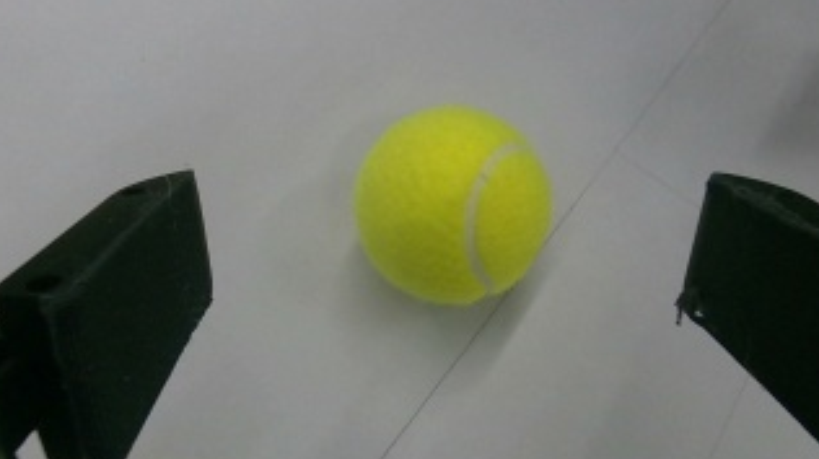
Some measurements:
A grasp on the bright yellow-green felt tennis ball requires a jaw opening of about 6.2 centimetres.
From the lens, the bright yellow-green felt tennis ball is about 16.4 centimetres away.
